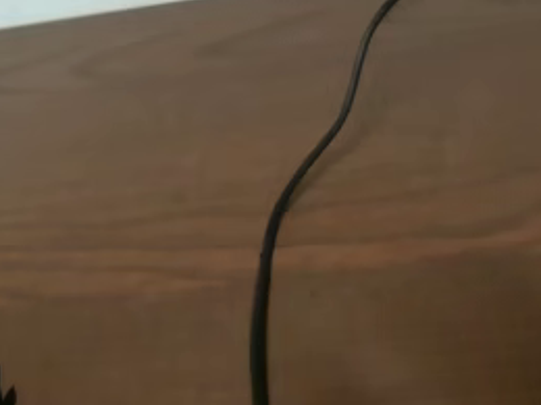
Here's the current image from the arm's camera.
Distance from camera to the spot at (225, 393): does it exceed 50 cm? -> no
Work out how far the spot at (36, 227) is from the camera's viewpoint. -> The spot at (36, 227) sits 39.1 cm from the camera.
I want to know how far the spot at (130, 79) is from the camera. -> From where the picture was taken, the spot at (130, 79) is about 50.8 cm away.
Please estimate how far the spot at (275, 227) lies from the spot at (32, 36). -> The distance of the spot at (275, 227) from the spot at (32, 36) is about 37.6 cm.
